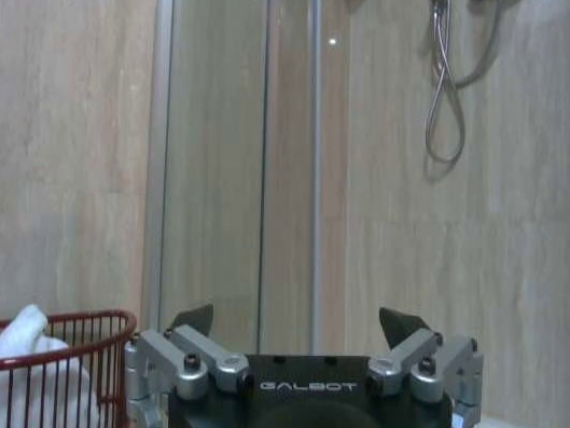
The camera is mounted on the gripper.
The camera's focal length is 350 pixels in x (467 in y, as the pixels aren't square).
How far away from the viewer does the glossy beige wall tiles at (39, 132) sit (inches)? Depth: 27.6 inches.
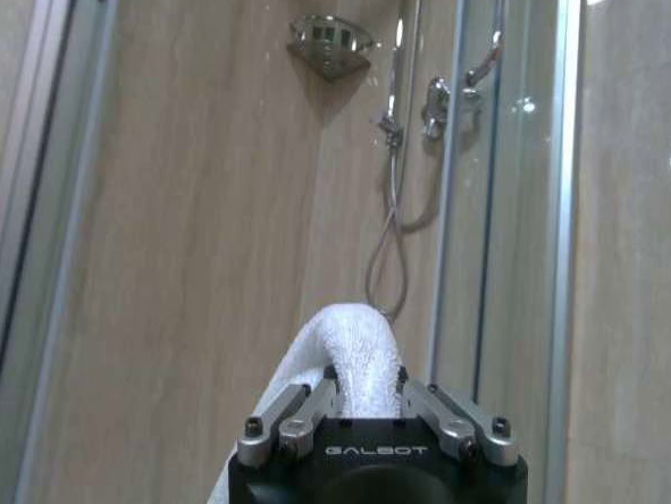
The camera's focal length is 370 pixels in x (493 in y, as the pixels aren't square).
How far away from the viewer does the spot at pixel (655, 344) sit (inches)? Depth: 27.5 inches.
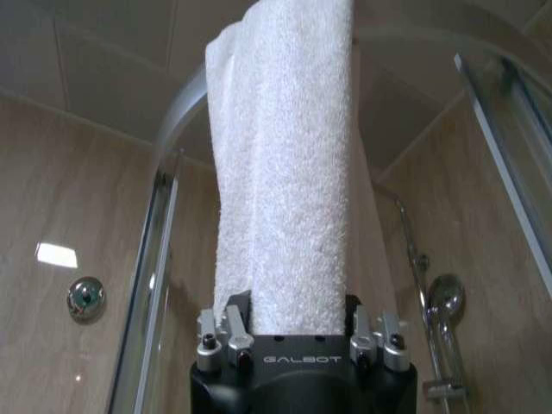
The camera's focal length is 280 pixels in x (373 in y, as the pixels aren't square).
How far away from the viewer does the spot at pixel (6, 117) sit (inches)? Depth: 34.6 inches.
